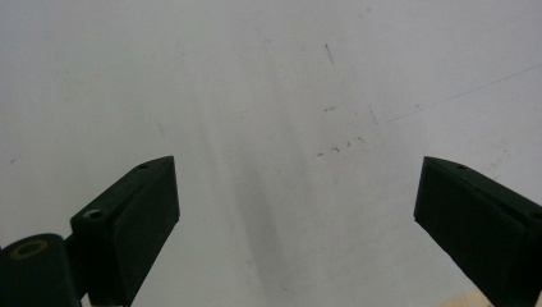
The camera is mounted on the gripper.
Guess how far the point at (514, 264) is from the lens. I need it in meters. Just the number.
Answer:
0.063
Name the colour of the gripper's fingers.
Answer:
The gripper's fingers are very dark, close to black.
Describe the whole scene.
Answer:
Two gripper fingers reach in from the left and right sides over a pale, flat surface. The surface has scattered scuffs, small marks and a thin line, and nothing is held between the fingers. A bit of tan shows at the bottom edge on the right.
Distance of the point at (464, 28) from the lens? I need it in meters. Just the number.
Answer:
0.201
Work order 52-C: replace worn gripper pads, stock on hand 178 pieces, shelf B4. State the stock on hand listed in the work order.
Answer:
The work order lists 178 pieces on hand.
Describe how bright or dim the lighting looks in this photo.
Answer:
The lighting is fairly dim and flat, with a dull grey cast.
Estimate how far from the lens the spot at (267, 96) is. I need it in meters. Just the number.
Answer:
0.188
